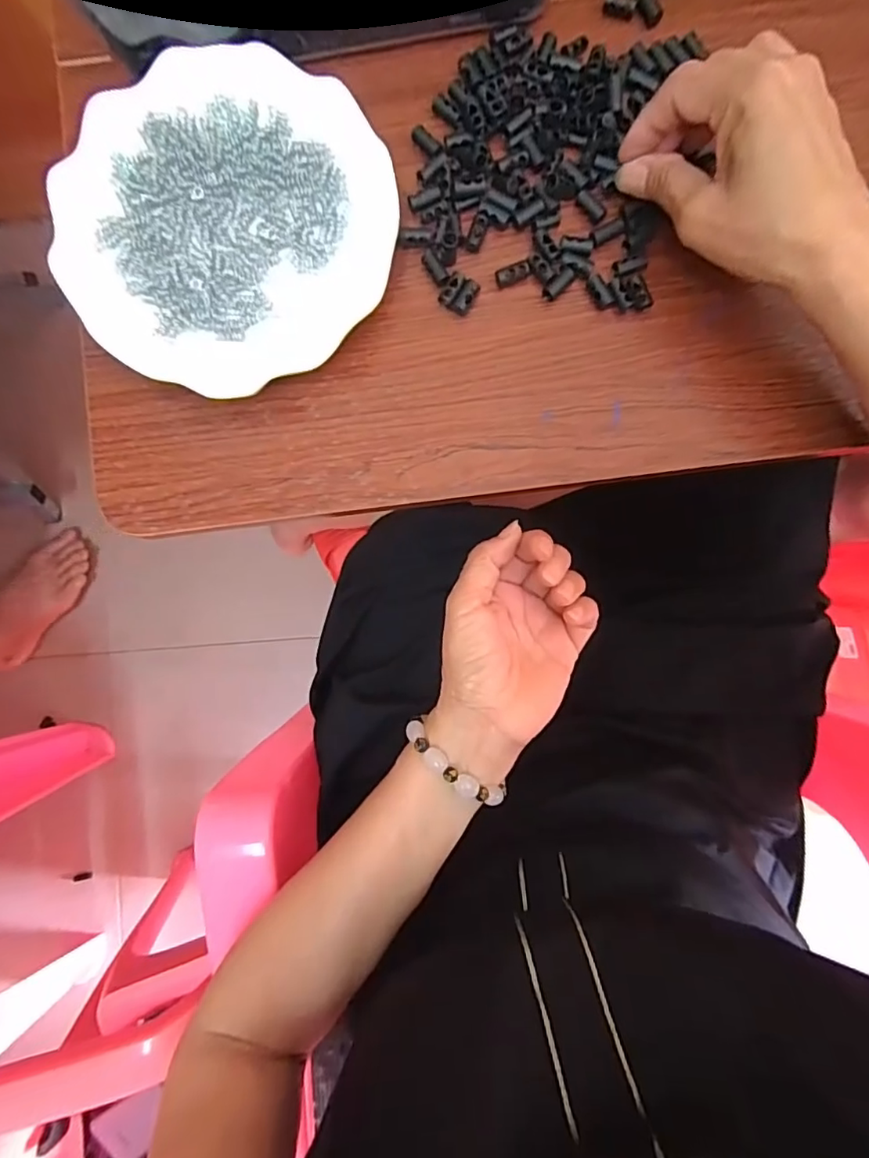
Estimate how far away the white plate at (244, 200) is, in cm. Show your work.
Opposite edges: (221, 45), (221, 401)
True size ≈ 19.9 cm
Size in the image = 401 - 45 = 356 px
Focal length ≈ 550 px
Depth = focal length · true size / size in the image = 550 · 19.9 / 356 = 30.7 cm
